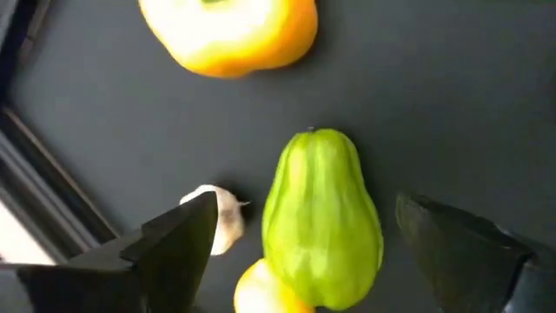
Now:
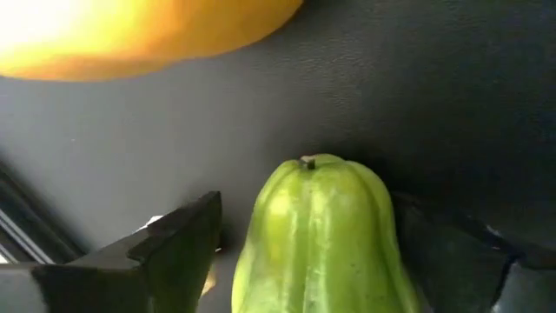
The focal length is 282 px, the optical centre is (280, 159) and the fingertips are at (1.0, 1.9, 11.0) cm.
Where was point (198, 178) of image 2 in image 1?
[228, 162]
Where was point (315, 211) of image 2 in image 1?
[316, 156]
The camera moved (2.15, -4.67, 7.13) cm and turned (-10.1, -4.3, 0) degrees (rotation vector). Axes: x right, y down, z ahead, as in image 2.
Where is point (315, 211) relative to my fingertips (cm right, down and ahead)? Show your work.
In image 1: (316, 156)
Lens distortion: small
Corrected for the turn = (316, 156) rotated by (10.1, 4.3, 0) degrees = (339, 105)
Shift in y = 105 - 211 = -106 px
Pixels from centre = 105 - 159 = -54 px
Depth = (focal length * move down - pixels from centre * move ahead) / shift = (282 * (-4.67) - (-54) * 7.13) / (-106) = (-1316.94 - (-385.02)) / (-106) = -931.92 / (-106) = 8.8 cm
Right of the camera = (x - centre x) * depth / focal length = (315 - 280) * 8.8 / 282 = 1.1 cm
Down from the camera = (y - centre y) * depth / focal length = (211 - 159) * 8.8 / 282 = 1.6 cm
Offset = (right, down, depth) - fingertips = (1.1, 1.6, 8.8) - (1.0, 1.9, 11.0) = (0.1, -0.3, -2.2) cm
If I closed now, would that point be between the fingertips? yes
